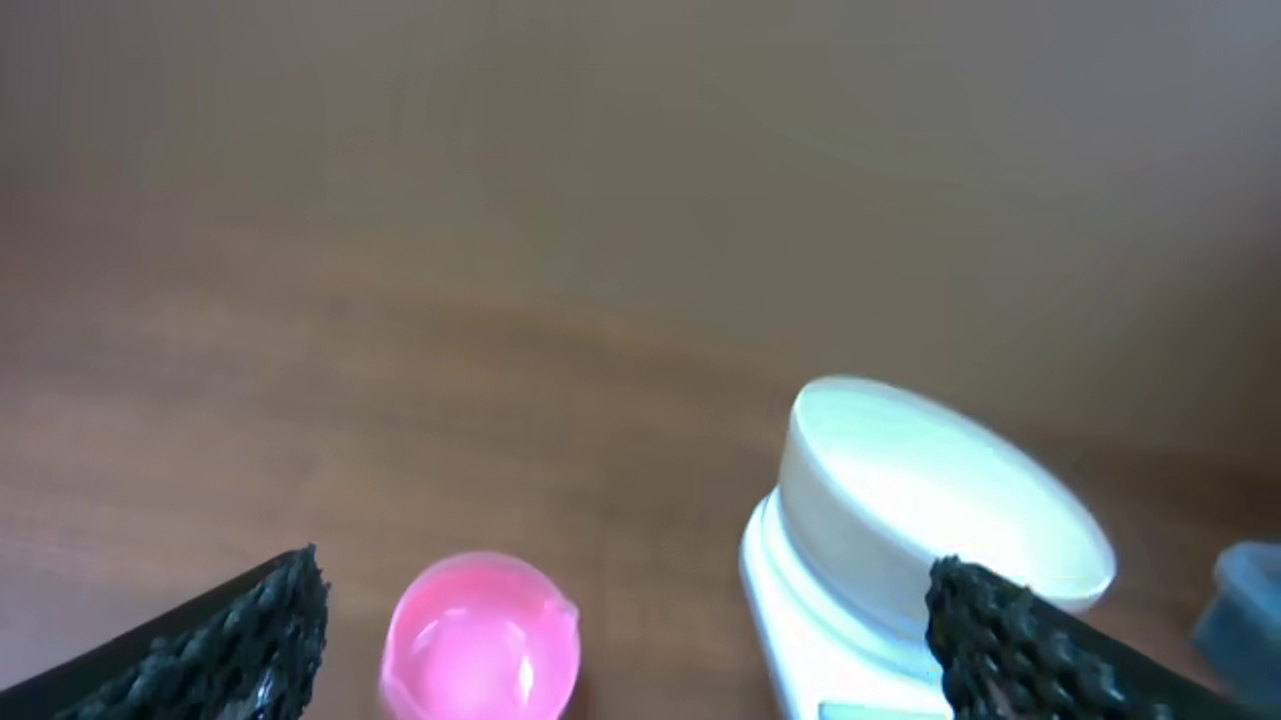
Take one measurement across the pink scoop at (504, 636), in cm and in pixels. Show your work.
True size ≈ 7.2 cm
Edges: (389, 636), (577, 636)
Size in pixels = 577 - 389 = 188 px
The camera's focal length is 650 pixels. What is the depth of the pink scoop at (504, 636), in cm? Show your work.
Depth = focal length · true size / size in pixels = 650 · 7.2 / 188 = 24.9 cm
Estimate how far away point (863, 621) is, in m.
0.31
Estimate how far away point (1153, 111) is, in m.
0.58
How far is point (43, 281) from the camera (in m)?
0.41
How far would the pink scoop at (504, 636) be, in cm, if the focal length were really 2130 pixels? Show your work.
Depth = focal length · true size / size in pixels = 2130 · 7.2 / 188 = 81.6 cm
